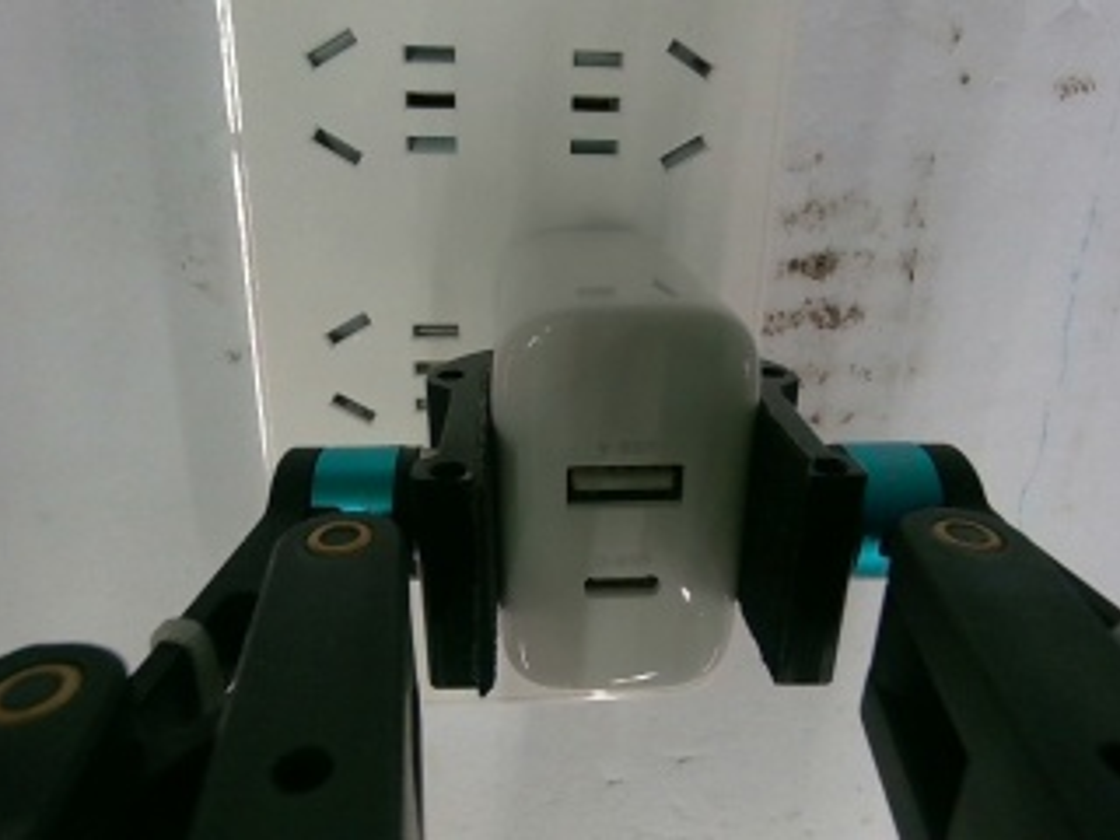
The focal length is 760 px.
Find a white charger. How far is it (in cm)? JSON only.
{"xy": [628, 358], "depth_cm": 8.9}
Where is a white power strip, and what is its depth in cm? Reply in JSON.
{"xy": [463, 124], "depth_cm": 11.6}
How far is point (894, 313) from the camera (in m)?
0.162
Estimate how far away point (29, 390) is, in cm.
15.2
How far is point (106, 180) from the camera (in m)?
0.140
